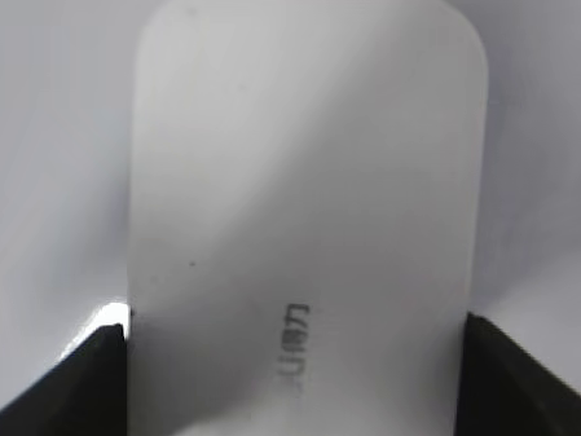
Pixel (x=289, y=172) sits 10.8 cm from the camera.
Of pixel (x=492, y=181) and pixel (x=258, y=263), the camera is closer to pixel (x=258, y=263).
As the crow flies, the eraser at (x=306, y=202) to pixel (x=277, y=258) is 1.1 cm.
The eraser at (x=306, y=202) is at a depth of 10.8 cm.
